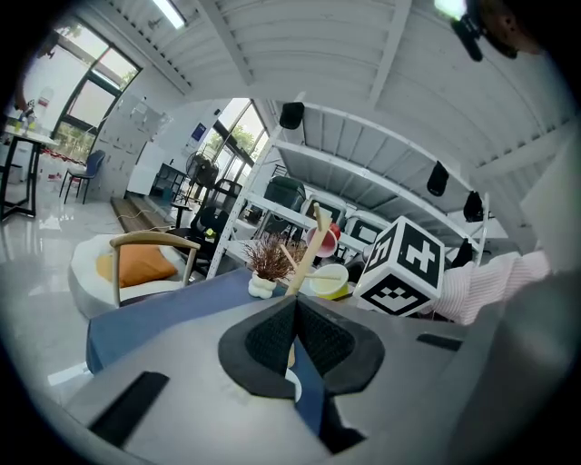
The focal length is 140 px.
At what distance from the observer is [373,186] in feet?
2.841

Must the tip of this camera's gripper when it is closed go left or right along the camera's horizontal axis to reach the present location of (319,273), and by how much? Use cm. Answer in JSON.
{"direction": "right", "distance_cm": 4.1}

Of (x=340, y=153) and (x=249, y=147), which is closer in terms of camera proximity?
(x=340, y=153)

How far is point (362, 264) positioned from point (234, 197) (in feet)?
5.134

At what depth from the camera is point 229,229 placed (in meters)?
0.865

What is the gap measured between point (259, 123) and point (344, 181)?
6.007m

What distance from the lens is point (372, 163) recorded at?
1.186 meters

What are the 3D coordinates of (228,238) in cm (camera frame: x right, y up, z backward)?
(-45.1, -5.5, -87.9)

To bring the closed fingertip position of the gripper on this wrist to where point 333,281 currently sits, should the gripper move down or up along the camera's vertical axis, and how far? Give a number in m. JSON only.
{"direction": "down", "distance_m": 0.039}

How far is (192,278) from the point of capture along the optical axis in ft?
3.748

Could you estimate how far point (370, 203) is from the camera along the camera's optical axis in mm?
1173

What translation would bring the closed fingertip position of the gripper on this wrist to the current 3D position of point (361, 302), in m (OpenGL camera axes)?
(0.068, -0.029, -0.026)

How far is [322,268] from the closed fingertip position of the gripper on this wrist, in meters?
0.169

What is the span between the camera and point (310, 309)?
0.089m

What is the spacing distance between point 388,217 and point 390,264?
4.752ft

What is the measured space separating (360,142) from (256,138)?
5.798 metres

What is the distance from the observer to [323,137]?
3.826 feet

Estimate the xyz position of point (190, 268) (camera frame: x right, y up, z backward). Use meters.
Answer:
(-0.519, -0.190, -0.572)

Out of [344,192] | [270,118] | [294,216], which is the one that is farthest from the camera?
[270,118]

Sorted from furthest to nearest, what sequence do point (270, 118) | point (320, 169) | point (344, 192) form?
point (270, 118) → point (344, 192) → point (320, 169)

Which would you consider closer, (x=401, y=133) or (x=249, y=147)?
(x=401, y=133)

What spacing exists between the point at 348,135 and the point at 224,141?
4.533m

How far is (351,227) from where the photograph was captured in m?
0.900

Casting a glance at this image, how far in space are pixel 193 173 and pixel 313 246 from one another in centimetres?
402.3

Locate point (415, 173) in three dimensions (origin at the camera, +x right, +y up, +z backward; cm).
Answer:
(110.3, 51.6, -95.4)

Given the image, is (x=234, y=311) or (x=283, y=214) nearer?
(x=234, y=311)

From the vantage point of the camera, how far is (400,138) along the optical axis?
72.2 cm
